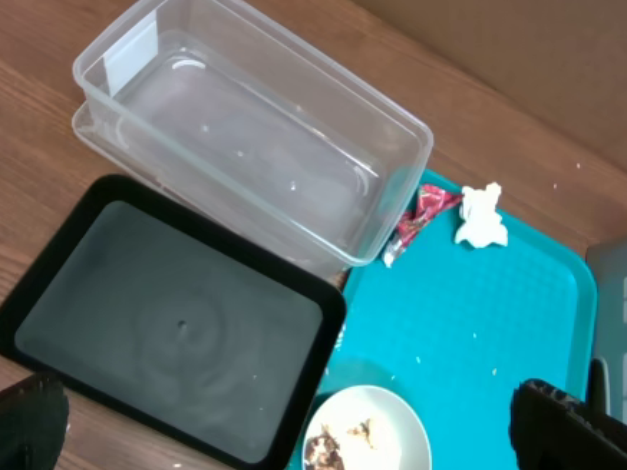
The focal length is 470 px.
Query: Roughly how much farther back than the spot at pixel <304, 79> is the spot at pixel <616, 227>?
(a) 11.6 cm (b) 7.6 cm (c) 17.5 cm
Result: (c) 17.5 cm
Query: In this picture, how far from the camera is the spot at pixel <583, 93>?
(a) 65.1 cm (b) 17.6 cm (c) 33.8 cm
Result: (a) 65.1 cm
Query: Depth reading at the spot at pixel <30, 274>?
(a) 39.4 cm (b) 82.1 cm
Result: (a) 39.4 cm
Query: How far is the spot at pixel <105, 301> from me, looking through this camera?
(a) 11.3 cm (b) 41.7 cm (c) 21.7 cm
Result: (b) 41.7 cm
Query: What depth would a depth sensor at the camera report for the spot at pixel <495, 222>?
(a) 84.8 cm (b) 57.4 cm (c) 38.8 cm
Result: (b) 57.4 cm
Query: In this picture, how far from the camera is the spot at pixel <233, 460>?
(a) 14.0 cm (b) 23.8 cm (c) 40.4 cm
Result: (c) 40.4 cm
Query: The spot at pixel <495, 222> and the spot at pixel <105, 301>: distance?
(a) 44.6 cm (b) 21.2 cm (c) 93.7 cm (d) 10.1 cm
Result: (a) 44.6 cm
